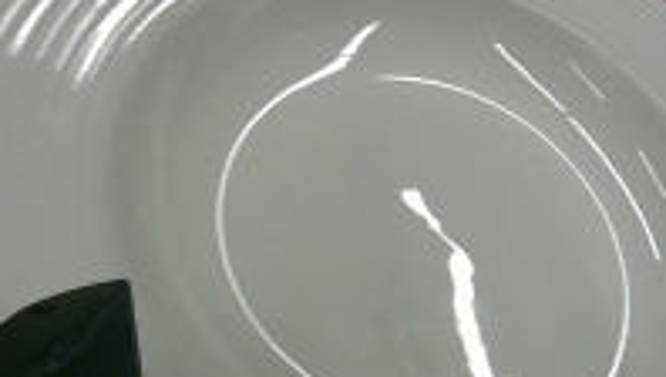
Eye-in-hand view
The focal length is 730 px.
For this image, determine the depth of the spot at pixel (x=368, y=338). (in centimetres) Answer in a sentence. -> The camera is separated from the spot at pixel (x=368, y=338) by 16.4 cm.
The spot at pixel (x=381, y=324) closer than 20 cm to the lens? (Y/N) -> Y.
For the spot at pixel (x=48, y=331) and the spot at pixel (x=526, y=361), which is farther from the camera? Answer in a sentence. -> Comparing the spot at pixel (x=526, y=361) and the spot at pixel (x=48, y=331), the more distant object is the spot at pixel (x=526, y=361).
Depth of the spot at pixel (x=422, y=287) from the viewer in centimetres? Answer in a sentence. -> Relative to the camera, the spot at pixel (x=422, y=287) sits at a depth of 17.5 cm.
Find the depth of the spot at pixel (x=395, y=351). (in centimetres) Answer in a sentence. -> The distance between the lens and the spot at pixel (x=395, y=351) is 16.4 cm.
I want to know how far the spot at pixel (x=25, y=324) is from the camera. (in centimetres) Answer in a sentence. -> The spot at pixel (x=25, y=324) appears at a camera distance of 7.7 cm.
